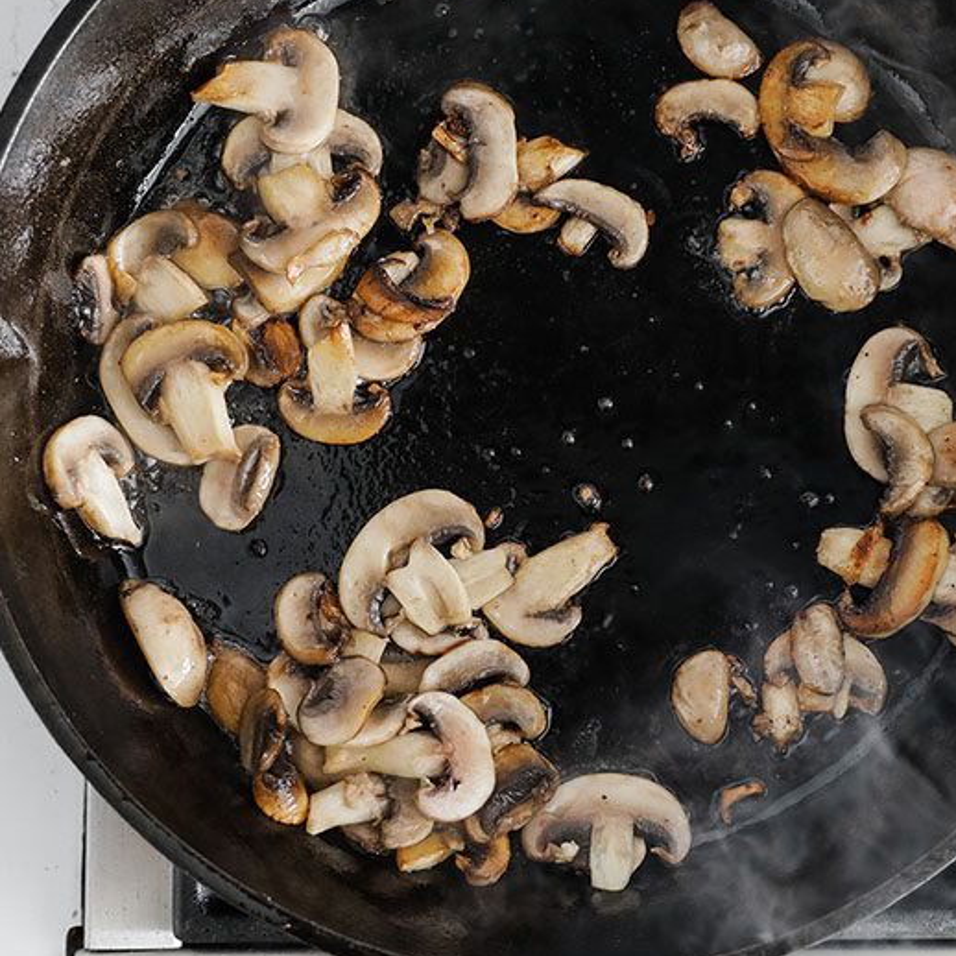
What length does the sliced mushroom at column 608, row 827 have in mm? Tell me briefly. The length of the sliced mushroom at column 608, row 827 is about 42 millimetres.
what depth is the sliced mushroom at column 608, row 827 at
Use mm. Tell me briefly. The depth of the sliced mushroom at column 608, row 827 is 522 millimetres.
